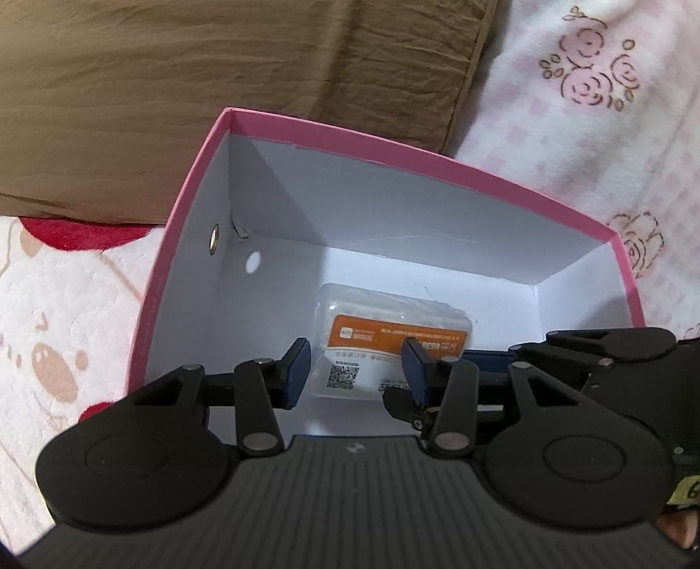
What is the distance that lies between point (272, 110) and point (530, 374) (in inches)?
6.72

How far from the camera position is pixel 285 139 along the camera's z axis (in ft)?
0.478

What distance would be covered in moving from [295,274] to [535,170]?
189 mm

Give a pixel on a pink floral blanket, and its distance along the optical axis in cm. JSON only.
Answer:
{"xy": [591, 131], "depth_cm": 16.8}

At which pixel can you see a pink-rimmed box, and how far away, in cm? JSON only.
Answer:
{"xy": [394, 149], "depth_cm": 15.0}

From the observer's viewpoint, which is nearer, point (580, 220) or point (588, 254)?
point (580, 220)

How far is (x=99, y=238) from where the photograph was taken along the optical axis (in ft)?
0.600

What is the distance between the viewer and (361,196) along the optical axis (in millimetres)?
185

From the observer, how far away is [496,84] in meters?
0.194

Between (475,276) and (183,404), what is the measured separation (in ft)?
0.833

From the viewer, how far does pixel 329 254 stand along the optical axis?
238 millimetres

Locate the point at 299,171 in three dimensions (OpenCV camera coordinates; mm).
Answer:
(-31, -55, 167)

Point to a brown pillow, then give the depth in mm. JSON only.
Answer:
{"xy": [219, 66], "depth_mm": 137}

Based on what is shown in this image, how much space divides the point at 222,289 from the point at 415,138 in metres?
0.160

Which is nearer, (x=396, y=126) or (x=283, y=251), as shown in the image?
(x=396, y=126)

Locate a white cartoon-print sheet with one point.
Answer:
[44, 328]

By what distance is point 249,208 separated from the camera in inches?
7.70

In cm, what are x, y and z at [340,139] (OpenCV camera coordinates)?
(-0.7, -6.4, 14.5)

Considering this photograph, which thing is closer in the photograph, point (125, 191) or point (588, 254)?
point (125, 191)

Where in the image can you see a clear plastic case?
(394,320)

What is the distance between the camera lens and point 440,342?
0.147 metres

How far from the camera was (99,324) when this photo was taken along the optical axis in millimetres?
163
